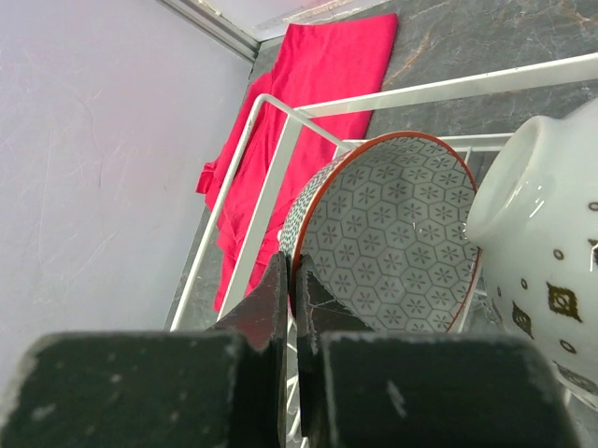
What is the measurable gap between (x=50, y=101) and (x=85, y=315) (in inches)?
13.09

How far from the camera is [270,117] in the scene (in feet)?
1.59

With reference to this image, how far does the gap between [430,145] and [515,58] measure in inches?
6.60

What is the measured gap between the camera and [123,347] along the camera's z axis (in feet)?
0.11

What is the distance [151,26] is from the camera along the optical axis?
566mm

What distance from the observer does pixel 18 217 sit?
0.51 meters

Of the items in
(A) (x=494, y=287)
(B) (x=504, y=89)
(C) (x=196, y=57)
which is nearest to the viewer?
(A) (x=494, y=287)

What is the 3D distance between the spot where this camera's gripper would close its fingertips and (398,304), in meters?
0.07

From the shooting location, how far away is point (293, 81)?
474 mm

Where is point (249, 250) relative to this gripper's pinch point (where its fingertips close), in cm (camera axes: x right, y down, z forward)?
(-3.3, 0.1, 11.1)

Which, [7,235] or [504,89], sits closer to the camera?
[504,89]

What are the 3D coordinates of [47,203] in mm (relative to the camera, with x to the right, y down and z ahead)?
(-370, -33, 531)

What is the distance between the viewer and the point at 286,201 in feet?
1.33

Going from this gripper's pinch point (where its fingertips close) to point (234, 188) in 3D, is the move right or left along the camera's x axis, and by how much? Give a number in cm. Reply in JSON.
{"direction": "left", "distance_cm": 8.5}

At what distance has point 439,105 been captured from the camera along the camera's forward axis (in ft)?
0.99

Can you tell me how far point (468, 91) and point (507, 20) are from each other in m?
0.16

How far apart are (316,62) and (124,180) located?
14.11 inches

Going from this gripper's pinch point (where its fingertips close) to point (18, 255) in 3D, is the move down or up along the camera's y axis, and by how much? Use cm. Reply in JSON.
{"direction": "down", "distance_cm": 2.7}

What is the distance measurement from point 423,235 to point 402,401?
170mm

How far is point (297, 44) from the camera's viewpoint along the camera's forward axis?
0.49 m

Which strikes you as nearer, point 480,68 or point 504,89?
point 504,89

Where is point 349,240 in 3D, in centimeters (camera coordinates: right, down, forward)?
(2.5, 0.7, 17.8)

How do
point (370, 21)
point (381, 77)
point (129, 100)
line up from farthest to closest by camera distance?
point (129, 100) > point (370, 21) > point (381, 77)

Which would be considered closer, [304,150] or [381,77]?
[381,77]

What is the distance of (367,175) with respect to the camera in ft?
0.56

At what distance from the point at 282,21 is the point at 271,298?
0.55 m

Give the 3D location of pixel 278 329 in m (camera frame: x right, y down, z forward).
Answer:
(-0.004, 0.022, 0.077)
